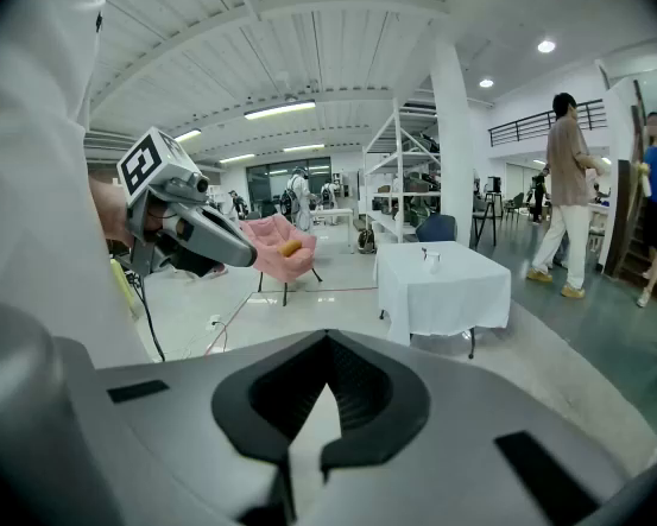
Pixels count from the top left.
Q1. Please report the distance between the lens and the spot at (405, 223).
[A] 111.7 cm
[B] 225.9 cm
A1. B

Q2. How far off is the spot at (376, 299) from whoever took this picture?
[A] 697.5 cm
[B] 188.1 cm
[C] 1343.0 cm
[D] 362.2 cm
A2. B

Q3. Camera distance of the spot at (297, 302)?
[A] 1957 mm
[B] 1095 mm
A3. A

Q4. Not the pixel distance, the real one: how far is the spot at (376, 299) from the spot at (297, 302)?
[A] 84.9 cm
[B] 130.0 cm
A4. A

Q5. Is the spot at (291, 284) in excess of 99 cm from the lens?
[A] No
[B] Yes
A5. B

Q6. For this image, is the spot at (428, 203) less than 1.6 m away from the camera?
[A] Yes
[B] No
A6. B

